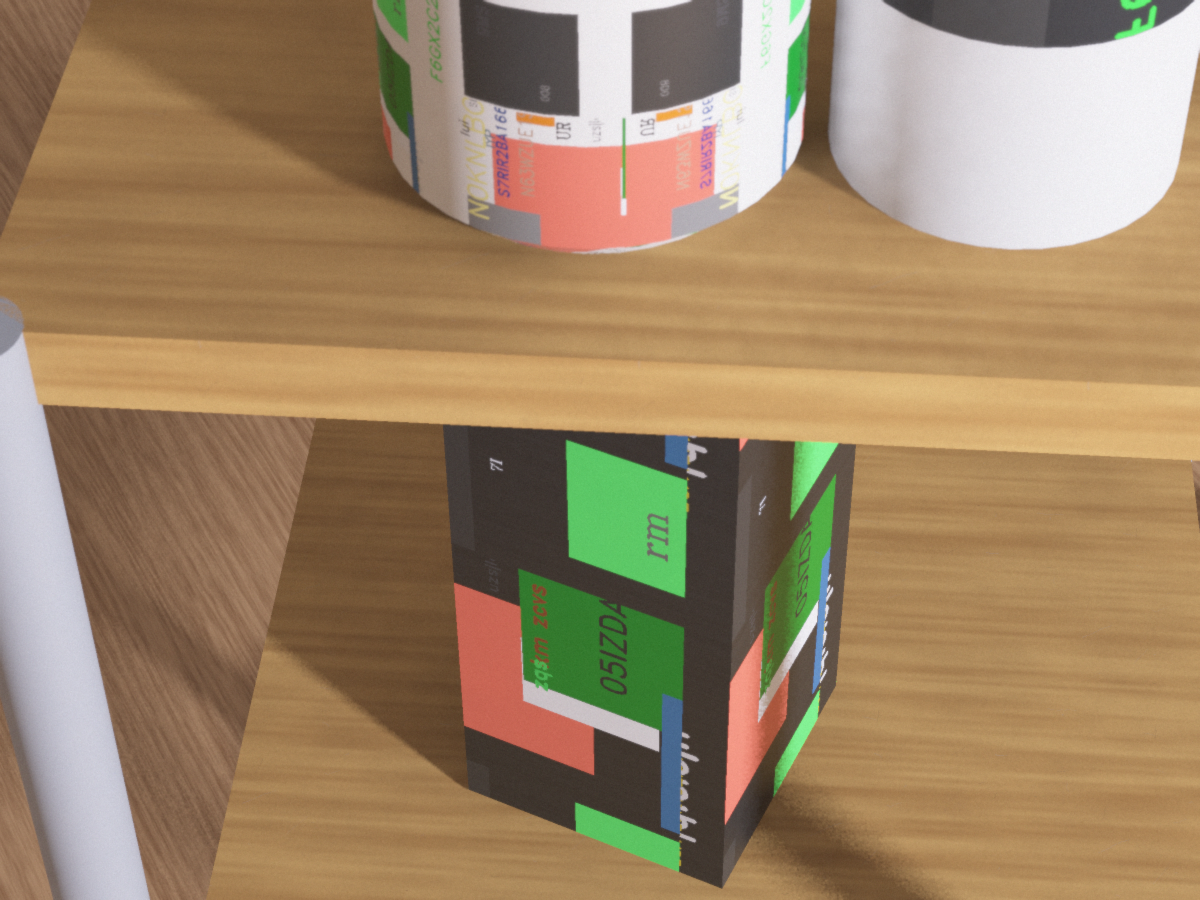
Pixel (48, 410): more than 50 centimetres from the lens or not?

yep

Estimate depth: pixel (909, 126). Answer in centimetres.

41.8

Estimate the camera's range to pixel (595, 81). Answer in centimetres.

39.5

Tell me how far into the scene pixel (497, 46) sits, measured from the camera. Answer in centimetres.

39.4

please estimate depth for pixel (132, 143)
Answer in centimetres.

44.9

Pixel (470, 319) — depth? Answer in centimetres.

41.5

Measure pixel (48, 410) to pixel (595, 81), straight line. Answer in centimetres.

75.7

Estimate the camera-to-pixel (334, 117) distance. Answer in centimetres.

45.4

